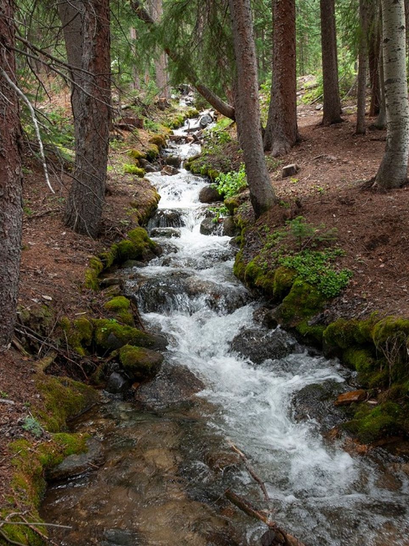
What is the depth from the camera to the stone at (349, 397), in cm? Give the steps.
Opposite edges: (334, 401), (367, 394)
True size across the line of sight: about 39.9 cm
Size in the image = sqrt((367 - 334)^2 + (401 - 394)^2) = 34 px
Focal length: about 430 px
Depth = focal length * true size / size in the image = 430 * 39.9 / 34 = 504.6 cm
